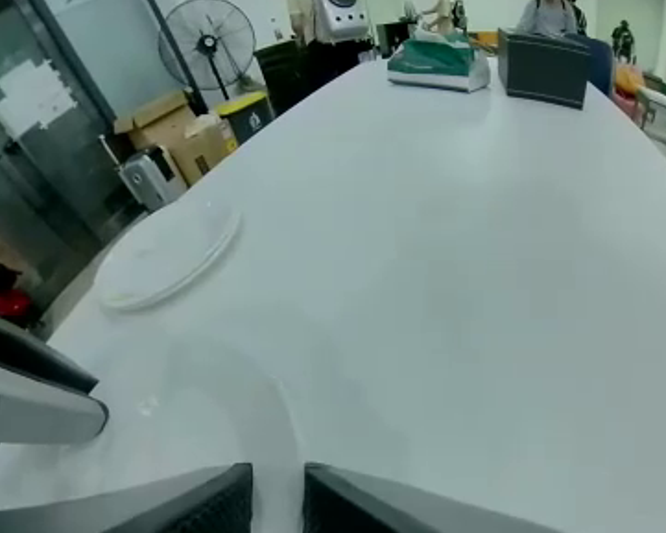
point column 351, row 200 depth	9in
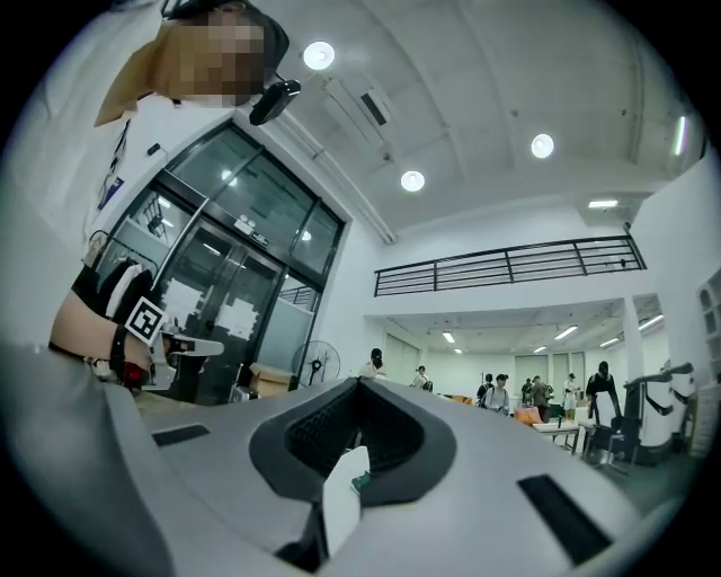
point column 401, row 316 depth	142in
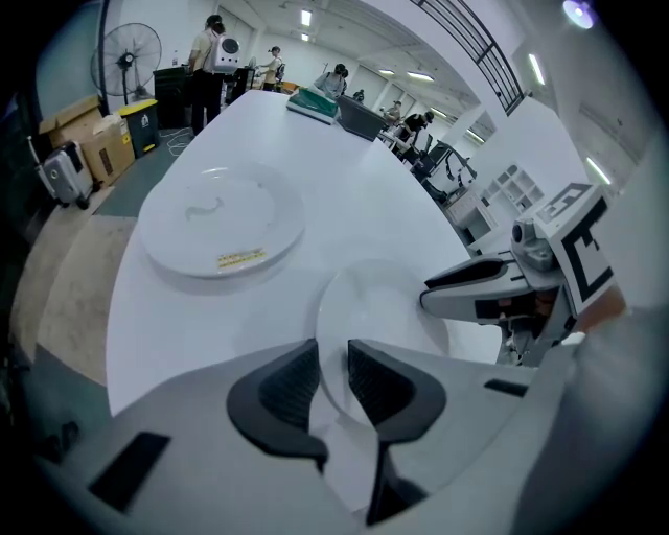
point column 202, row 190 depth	5in
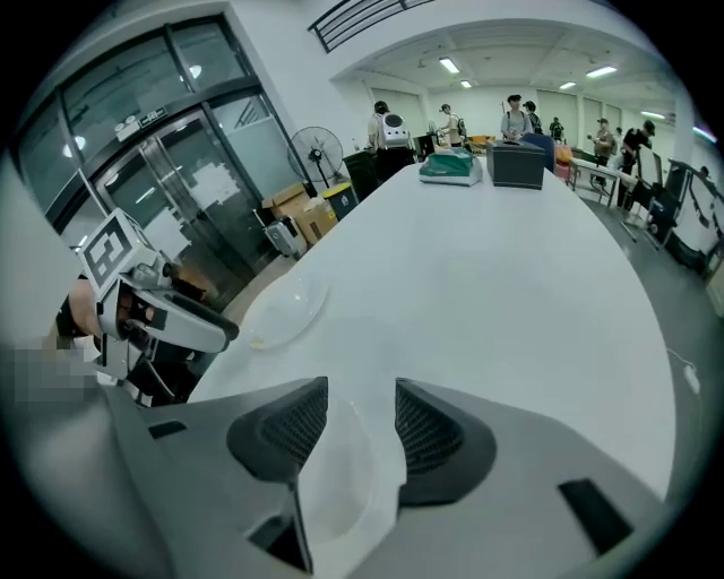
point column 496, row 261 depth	7in
